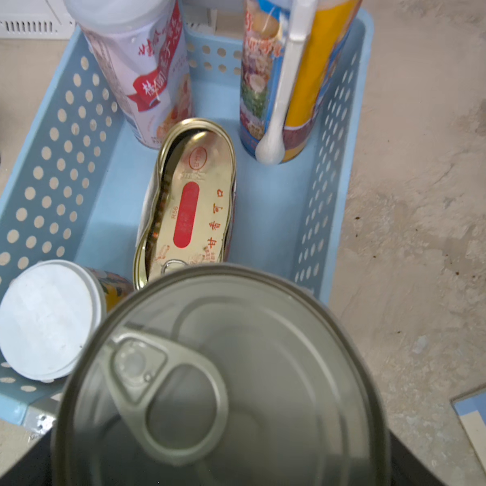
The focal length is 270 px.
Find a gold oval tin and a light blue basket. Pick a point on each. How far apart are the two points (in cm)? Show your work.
Gold oval tin: pixel (196, 147), depth: about 22.7 cm
Light blue basket: pixel (69, 206), depth: about 23.1 cm
Offset across the image: about 11.7 cm
Depth offset = 23.1 - 22.7 = 0.4 cm
Distance = sqrt(offset across the image^2 + depth offset^2) = sqrt(11.7^2 + 0.4^2) = 11.7 cm
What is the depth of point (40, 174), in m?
0.199
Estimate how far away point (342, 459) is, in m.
0.061
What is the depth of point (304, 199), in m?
0.253
